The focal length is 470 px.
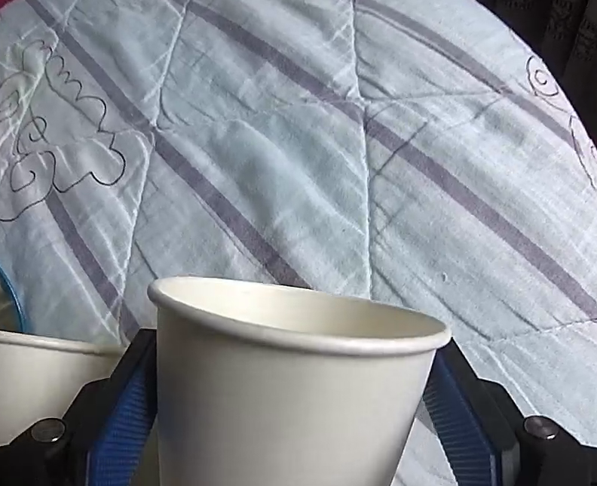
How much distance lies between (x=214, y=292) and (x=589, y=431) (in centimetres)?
13.3

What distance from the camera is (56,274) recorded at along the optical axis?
0.18 m

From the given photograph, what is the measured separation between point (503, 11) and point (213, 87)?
24.15 inches

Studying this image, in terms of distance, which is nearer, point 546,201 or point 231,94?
point 546,201

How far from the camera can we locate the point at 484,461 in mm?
73

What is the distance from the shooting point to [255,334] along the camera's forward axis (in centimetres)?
7.5

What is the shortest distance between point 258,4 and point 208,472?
0.22 m

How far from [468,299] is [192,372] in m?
0.10

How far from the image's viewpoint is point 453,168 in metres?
0.17

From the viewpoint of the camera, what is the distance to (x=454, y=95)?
7.26 inches

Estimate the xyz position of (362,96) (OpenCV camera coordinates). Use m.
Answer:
(0.027, -0.062, 0.191)

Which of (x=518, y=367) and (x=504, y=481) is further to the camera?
(x=518, y=367)

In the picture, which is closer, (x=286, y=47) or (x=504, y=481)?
(x=504, y=481)

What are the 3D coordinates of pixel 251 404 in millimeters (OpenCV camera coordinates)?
(-8, 28, 78)

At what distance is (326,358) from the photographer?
0.08m

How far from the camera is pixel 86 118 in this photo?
21.6cm

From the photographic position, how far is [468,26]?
0.20 m
